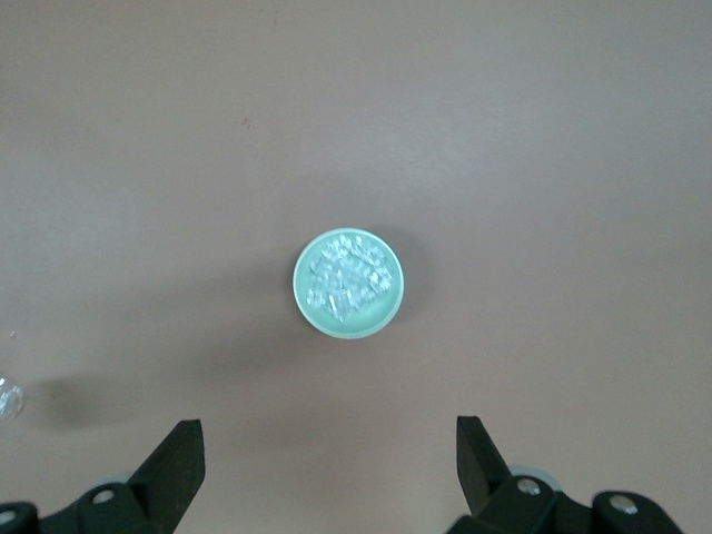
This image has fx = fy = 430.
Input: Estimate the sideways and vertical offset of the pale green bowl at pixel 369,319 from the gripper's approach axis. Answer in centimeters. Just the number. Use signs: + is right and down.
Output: (2.9, 4.8)
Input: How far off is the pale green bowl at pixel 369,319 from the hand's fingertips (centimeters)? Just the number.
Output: 37.9
